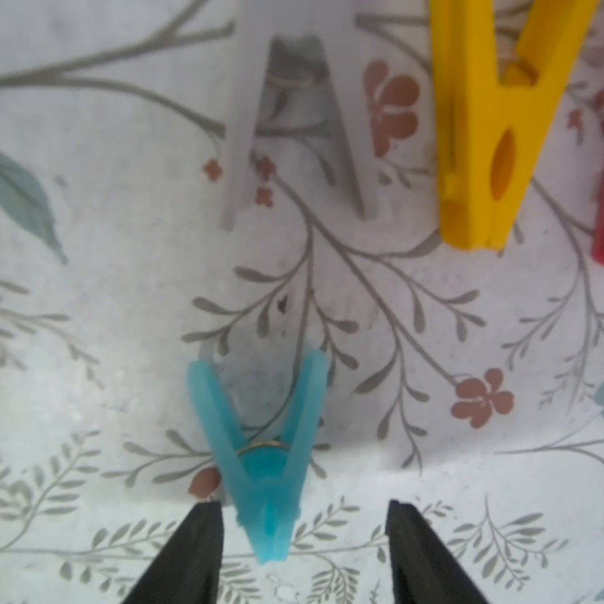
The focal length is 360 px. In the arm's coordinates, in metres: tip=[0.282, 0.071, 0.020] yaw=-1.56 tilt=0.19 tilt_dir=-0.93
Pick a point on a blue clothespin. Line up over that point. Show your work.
Blue clothespin: pixel (261, 466)
Where the gripper would land: (304, 522)
Offset right in the picture: about -0.011 m
Offset up in the picture: about 0.016 m
Picture right, in the arm's axes = (cos(yaw), sin(yaw)) = (cos(-1.56), sin(-1.56)) = (0.011, -1.000)
Picture up, in the arm's axes = (-sin(yaw), cos(yaw)) = (1.000, 0.011)
Move = offset right * picture right + offset up * picture up = -0.011 * (0.011, -1.000) + 0.016 * (1.000, 0.011) = (0.016, 0.011) m
New position = tip + move = (0.282, 0.071) + (0.016, 0.011) = (0.298, 0.082) m
Length of the move = sqrt(0.016^2 + 0.011^2) = 0.019 m
Already lined up (within 0.02 m)? 0.019 < 0.02, so yes
